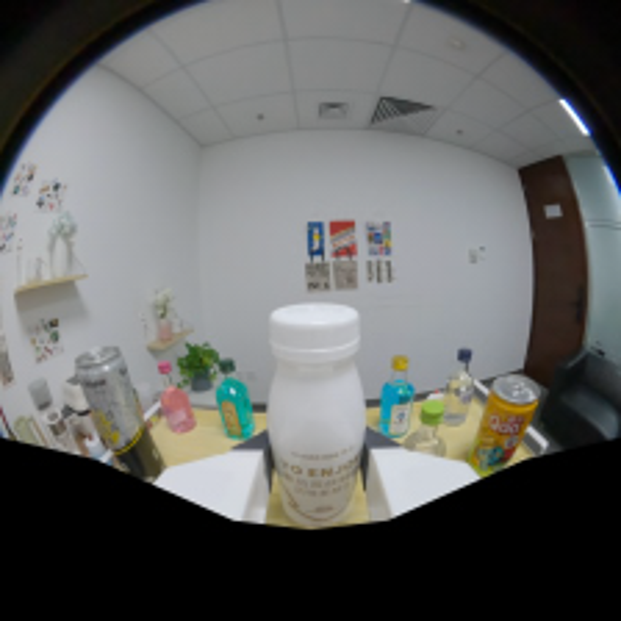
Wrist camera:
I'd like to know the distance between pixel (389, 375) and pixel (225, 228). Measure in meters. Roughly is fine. 1.9 m
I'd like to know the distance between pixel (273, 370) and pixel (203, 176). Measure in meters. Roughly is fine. 1.9 m
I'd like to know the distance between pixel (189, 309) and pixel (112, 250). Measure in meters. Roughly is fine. 0.9 m
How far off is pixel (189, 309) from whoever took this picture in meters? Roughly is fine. 1.8 m
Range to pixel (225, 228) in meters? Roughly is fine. 1.9 m
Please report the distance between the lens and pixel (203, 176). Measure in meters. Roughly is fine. 1.8 m
